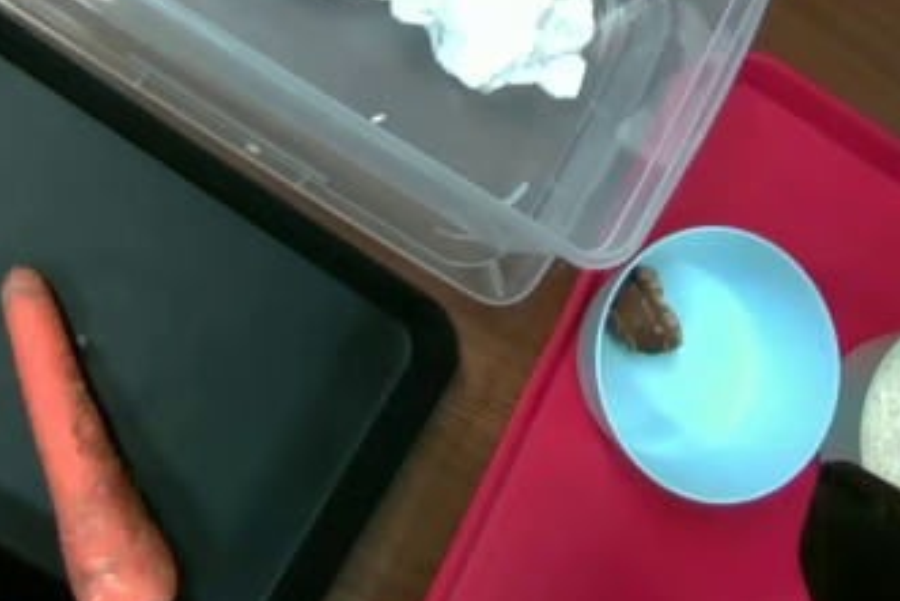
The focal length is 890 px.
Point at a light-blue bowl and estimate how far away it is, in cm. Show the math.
Location: (716, 411)
Edges: (626, 454), (804, 275)
Span in pixels = sqrt((804 - 626)^2 + (454 - 275)^2) = 252 px
Actual span: about 11.8 cm
Distance from the camera = focal length * actual span / span in pixels = 890 * 11.8 / 252 = 41.7 cm
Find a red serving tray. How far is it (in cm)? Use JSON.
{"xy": [613, 583], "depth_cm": 41.0}
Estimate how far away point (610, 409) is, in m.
0.42
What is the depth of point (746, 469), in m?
0.40
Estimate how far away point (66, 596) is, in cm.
35.6
